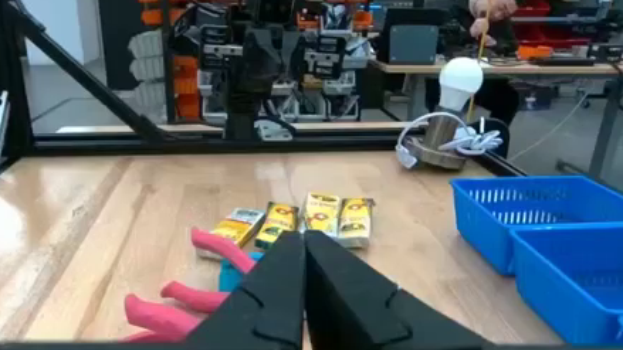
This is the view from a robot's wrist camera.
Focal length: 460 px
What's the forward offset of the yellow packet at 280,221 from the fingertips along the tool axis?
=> 336 mm
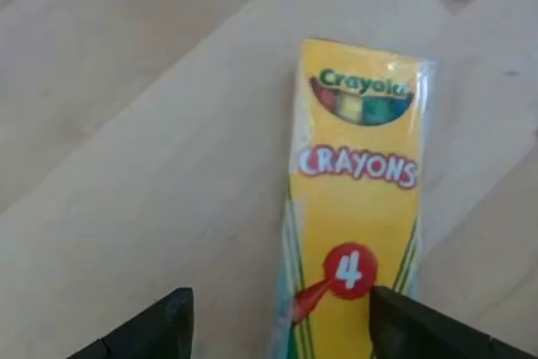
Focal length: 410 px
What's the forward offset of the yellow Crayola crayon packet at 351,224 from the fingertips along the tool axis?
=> 5 mm
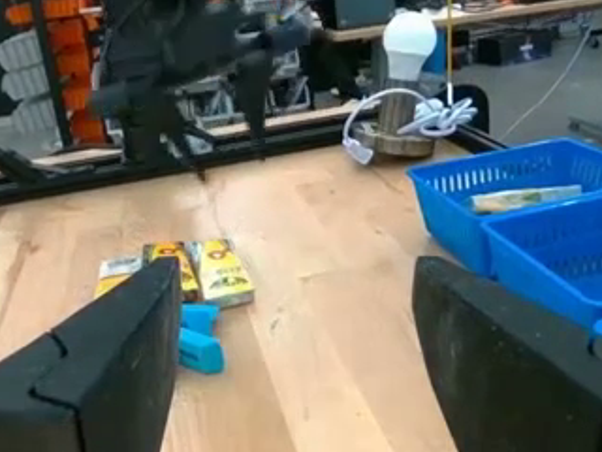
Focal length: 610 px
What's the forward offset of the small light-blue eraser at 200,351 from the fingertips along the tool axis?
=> 222 mm
